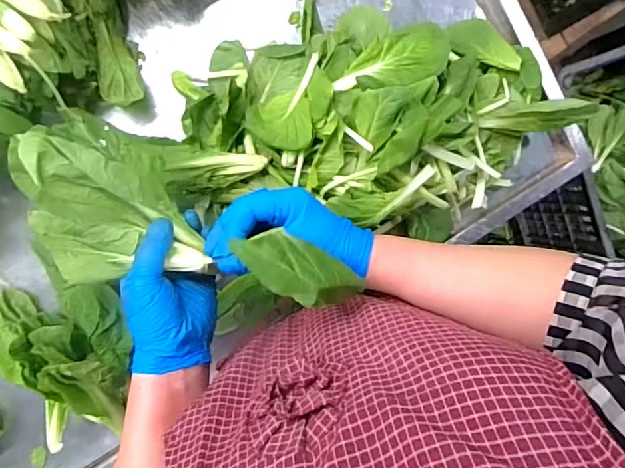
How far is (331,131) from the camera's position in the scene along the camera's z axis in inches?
20.39

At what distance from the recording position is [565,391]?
260 millimetres

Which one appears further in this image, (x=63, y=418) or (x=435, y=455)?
(x=63, y=418)

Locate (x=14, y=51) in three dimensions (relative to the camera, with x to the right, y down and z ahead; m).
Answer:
(-0.268, -0.164, 0.443)

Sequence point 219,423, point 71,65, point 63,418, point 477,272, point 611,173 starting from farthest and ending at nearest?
point 611,173, point 63,418, point 71,65, point 477,272, point 219,423

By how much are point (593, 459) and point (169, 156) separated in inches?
17.85

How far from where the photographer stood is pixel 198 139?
21.92 inches

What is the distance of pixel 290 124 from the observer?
1.747 feet

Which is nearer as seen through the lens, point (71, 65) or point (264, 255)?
point (264, 255)

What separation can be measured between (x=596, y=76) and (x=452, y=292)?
0.945m

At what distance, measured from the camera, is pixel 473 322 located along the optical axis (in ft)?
1.284

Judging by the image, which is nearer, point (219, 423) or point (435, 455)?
point (435, 455)

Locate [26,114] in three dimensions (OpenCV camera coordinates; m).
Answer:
(-0.285, -0.120, 0.490)

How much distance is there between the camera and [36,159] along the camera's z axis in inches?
14.82

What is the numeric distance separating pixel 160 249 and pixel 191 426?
147mm

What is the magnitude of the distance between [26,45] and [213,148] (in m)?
0.199

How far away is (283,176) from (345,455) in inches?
13.68

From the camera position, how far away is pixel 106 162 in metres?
0.395

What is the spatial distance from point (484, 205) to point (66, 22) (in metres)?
0.505

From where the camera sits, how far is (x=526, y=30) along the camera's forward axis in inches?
23.37

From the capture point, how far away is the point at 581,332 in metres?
0.349

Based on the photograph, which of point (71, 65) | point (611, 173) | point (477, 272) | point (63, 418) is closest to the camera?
point (477, 272)

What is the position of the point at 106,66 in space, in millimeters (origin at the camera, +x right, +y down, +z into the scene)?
(-220, -180, 526)
